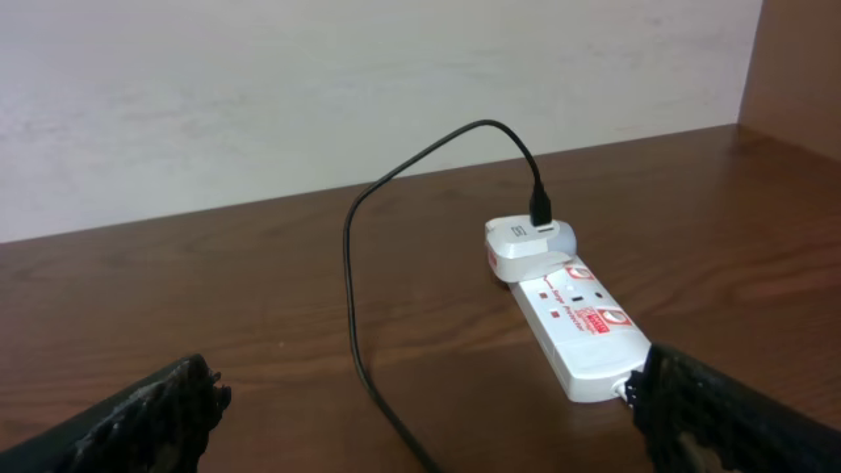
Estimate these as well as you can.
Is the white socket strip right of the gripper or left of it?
right
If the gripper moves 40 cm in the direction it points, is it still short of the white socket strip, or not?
no
